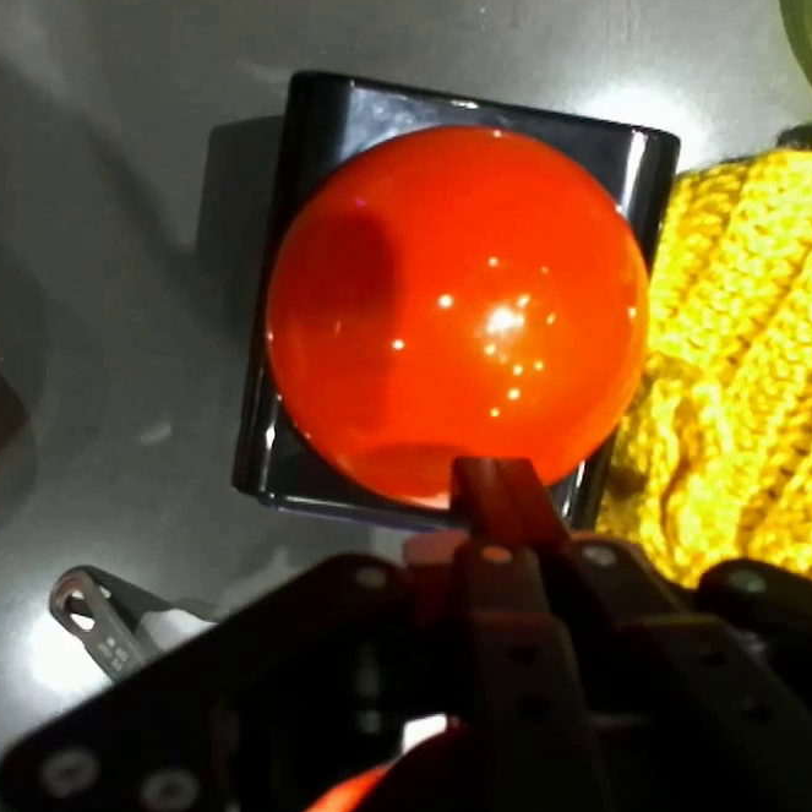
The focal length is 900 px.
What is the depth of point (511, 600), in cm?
11.5
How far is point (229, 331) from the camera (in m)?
0.30
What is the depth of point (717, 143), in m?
0.29
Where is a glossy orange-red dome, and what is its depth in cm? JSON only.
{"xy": [459, 295], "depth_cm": 17.6}
